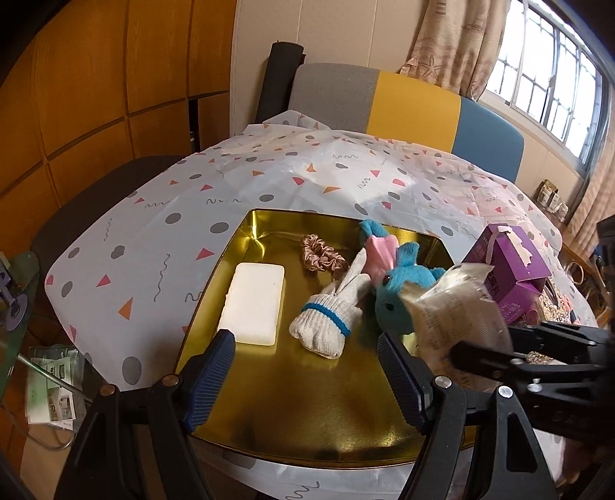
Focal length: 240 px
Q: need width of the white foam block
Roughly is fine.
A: 6cm wide.
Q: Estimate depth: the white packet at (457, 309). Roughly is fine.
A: It's roughly 13cm from the lens.
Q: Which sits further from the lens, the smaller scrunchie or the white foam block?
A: The more distant is the smaller scrunchie.
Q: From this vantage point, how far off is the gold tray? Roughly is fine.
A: Approximately 19cm.
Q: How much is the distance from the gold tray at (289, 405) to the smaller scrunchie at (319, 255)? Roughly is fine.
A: ~18cm
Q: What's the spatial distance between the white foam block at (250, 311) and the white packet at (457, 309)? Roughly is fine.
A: My estimate is 19cm.
